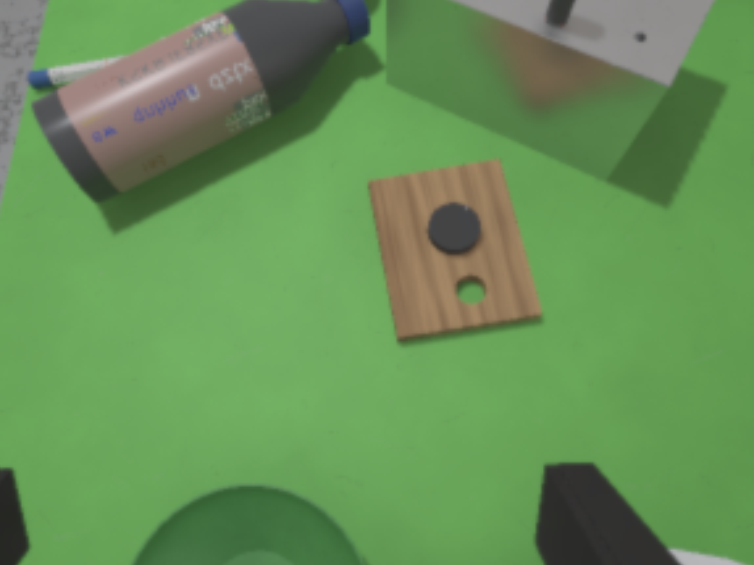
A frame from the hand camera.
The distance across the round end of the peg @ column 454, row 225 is 2.8 cm.
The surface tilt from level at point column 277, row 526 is 37°.
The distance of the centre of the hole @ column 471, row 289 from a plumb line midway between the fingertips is 12.8 cm.
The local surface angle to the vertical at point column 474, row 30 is 0°.
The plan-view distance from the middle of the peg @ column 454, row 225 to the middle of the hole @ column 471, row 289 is 3.5 cm.
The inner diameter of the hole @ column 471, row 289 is 1.7 cm.
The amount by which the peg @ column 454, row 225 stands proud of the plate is 0.7 cm.
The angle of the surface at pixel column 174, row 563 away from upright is 50°.
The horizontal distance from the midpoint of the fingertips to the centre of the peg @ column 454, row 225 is 15.5 cm.
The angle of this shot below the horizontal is 68°.
